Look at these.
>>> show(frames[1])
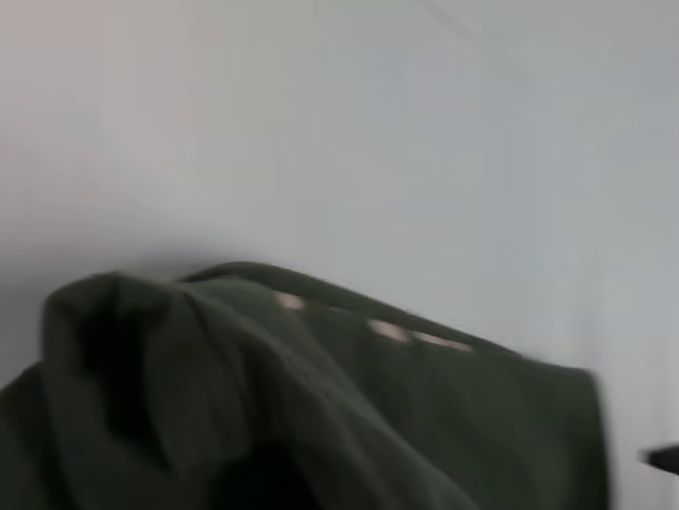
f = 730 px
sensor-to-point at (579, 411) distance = 21 inches.
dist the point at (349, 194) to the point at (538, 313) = 8 inches.
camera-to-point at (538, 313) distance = 20 inches.
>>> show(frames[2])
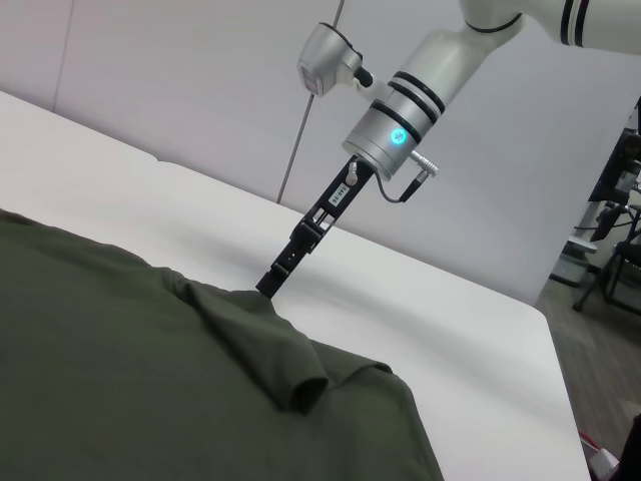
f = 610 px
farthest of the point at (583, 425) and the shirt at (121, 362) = The point at (583, 425).
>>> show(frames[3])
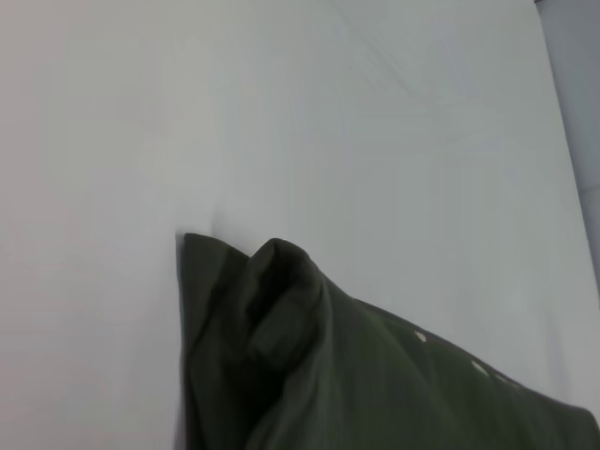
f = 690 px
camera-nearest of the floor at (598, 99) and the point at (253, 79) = The point at (253, 79).
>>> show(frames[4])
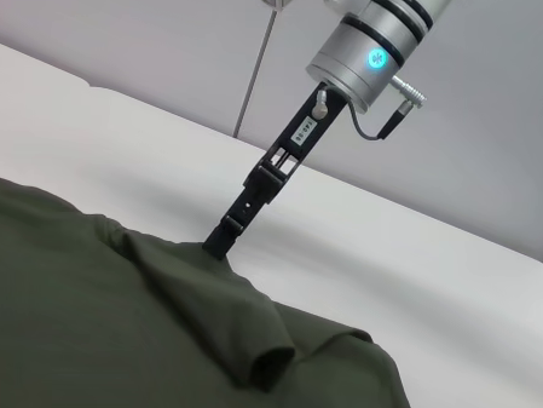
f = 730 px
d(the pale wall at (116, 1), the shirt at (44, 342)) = 22 inches.
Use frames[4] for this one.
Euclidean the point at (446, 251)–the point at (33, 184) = 16 inches.
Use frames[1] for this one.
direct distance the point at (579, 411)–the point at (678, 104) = 19 inches.
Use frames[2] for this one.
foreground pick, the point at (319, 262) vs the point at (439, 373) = The point at (439, 373).
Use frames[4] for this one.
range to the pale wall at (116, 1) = 34 inches.
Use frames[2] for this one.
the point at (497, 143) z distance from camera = 31 inches.
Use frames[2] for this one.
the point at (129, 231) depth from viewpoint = 25 inches.
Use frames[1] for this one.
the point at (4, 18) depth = 10 inches.
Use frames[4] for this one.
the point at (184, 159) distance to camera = 30 inches.
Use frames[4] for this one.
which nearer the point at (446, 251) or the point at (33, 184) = The point at (33, 184).
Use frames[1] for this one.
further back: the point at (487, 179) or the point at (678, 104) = The point at (678, 104).
